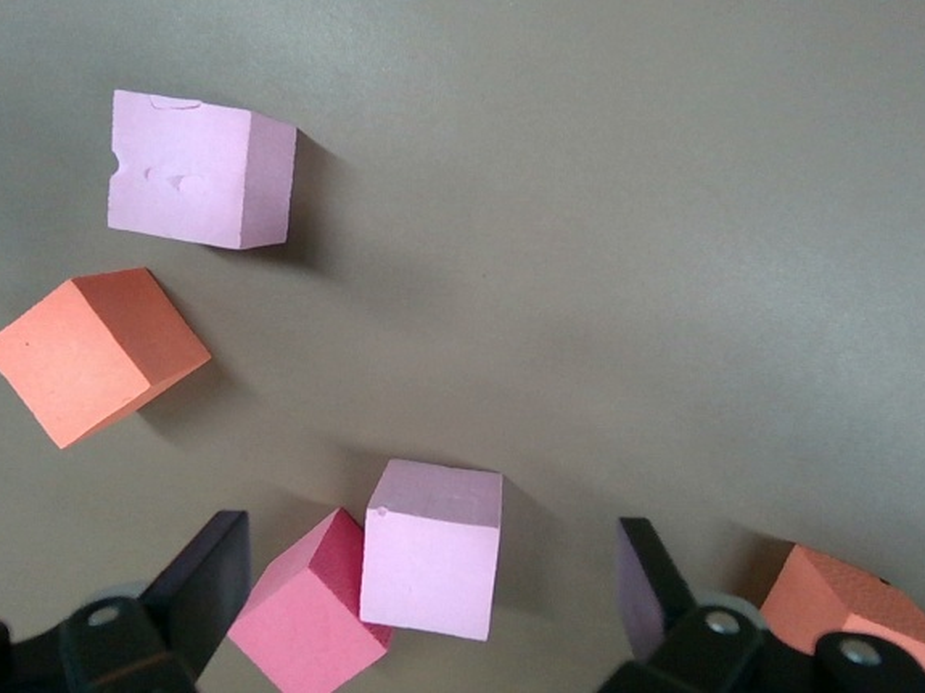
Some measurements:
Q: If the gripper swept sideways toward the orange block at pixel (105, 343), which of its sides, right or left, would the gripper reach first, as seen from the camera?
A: right
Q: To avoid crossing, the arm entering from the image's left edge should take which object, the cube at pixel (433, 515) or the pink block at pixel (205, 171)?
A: the pink block
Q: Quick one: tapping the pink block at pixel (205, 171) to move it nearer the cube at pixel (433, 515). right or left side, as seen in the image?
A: left
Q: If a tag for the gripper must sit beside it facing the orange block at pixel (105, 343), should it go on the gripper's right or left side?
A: left
